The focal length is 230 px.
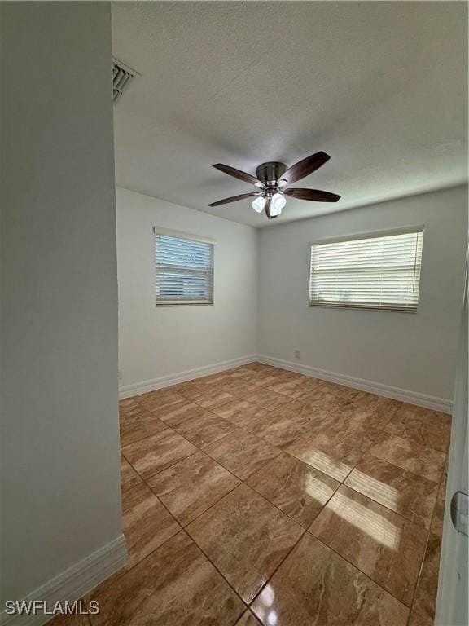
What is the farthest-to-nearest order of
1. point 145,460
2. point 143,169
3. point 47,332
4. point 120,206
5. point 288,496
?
point 120,206, point 143,169, point 145,460, point 288,496, point 47,332

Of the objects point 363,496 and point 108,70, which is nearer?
point 108,70

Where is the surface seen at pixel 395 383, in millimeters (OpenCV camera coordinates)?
(2021, 885, 2941)

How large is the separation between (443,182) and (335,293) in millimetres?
1616

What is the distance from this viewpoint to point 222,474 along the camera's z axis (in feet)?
5.48

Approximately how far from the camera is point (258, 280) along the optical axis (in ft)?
14.3

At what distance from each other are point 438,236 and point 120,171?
3437 mm

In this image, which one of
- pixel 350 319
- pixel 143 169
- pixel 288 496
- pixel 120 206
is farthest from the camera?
pixel 350 319

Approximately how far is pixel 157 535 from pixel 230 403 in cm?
156

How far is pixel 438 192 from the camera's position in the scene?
2582 mm

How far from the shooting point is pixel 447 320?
2598 mm

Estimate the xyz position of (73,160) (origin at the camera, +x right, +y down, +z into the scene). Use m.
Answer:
(-0.60, -0.57, 0.87)

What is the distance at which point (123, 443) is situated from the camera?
2012 millimetres

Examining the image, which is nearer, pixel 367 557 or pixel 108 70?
pixel 108 70

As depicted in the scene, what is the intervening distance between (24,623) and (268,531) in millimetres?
1050

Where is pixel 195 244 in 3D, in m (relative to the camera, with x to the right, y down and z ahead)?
(-0.58, -1.00, 3.44)

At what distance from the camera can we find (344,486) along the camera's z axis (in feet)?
5.24

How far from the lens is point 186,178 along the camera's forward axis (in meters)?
2.38

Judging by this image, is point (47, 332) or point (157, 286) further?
point (157, 286)

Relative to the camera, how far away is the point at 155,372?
3.13m

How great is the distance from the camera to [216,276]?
12.1 ft

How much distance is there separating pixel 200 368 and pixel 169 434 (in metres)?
1.49

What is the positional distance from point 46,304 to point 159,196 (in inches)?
98.8
